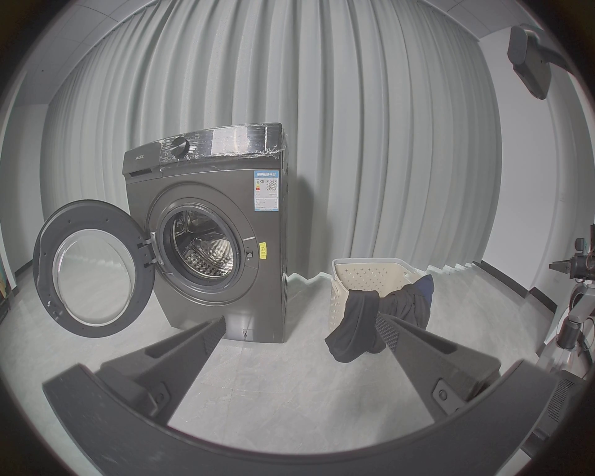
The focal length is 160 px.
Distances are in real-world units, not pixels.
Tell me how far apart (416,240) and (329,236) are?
2.308ft

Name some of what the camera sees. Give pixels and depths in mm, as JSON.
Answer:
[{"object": "drum", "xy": [201, 249], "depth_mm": 813}]

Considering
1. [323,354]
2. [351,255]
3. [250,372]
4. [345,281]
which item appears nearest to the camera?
[250,372]

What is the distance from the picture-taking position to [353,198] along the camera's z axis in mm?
958

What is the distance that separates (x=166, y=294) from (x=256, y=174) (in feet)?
2.110

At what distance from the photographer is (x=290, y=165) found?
2.988ft

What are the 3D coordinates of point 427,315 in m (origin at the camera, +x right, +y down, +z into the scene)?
(0.499, 0.300, 0.470)

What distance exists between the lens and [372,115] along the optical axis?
2.637ft

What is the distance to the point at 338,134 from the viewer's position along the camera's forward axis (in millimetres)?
881

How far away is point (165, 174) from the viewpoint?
0.395 m

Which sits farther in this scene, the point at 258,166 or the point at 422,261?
the point at 422,261

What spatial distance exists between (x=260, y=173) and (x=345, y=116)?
807mm

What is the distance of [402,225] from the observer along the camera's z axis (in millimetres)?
1081

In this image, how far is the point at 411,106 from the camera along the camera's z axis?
29.14 inches

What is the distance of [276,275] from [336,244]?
0.686 m

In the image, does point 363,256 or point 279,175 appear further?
point 363,256

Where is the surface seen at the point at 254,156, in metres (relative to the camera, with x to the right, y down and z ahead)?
(-0.111, -0.210, 0.384)

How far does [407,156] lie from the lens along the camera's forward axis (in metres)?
0.870
